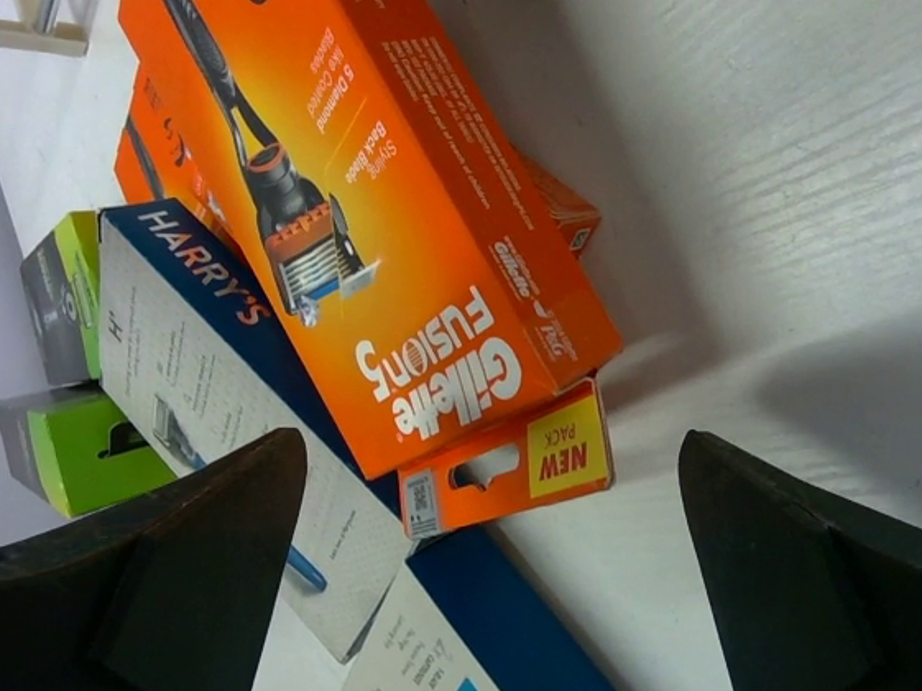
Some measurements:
1. For the green box at (78, 453) to end up at the orange pack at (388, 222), does it shift right or left?
Right.
2. To get to the orange pack, does the green box at (78, 453) need to travel up or down in the frame?
Up.
3. Okay, so there's the orange pack. Is the green box at (78, 453) farther from the camera than that, or closer?
Farther.
